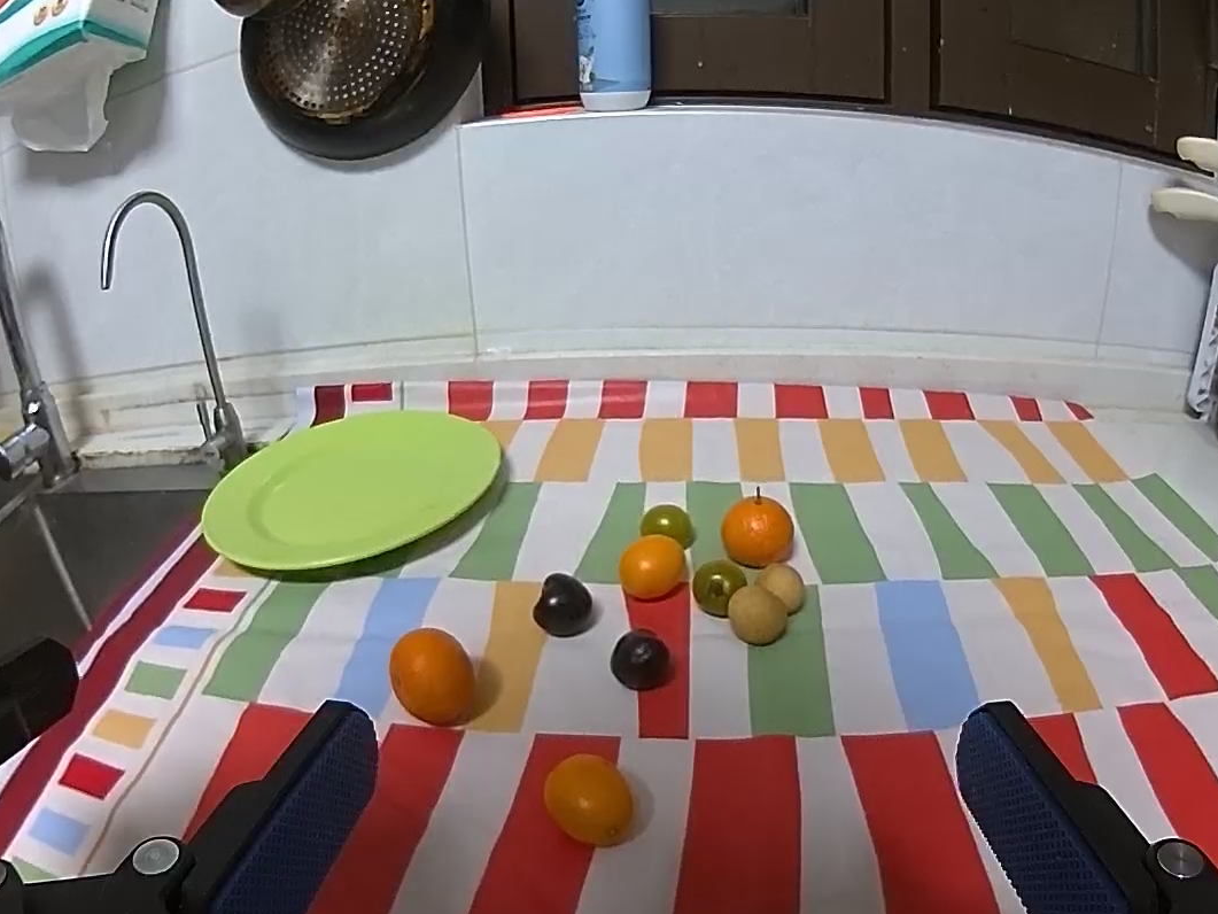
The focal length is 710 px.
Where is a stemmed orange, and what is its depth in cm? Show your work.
Location: (758, 531)
Endpoints: (721, 531), (793, 531)
Size in pixels = 793 - 721 = 72 px
Actual size ≈ 4.0 cm
Distance from the camera = focal length * actual size / size in pixels = 710 * 4.0 / 72 = 39.4 cm
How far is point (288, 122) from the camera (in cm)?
47.0
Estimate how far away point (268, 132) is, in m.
0.50
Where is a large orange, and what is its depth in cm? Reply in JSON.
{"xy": [431, 674], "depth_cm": 27.9}
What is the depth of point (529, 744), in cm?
28.5
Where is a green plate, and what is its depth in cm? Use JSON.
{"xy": [354, 505], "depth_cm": 45.6}
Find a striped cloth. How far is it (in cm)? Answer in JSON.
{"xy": [773, 856], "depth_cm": 23.6}
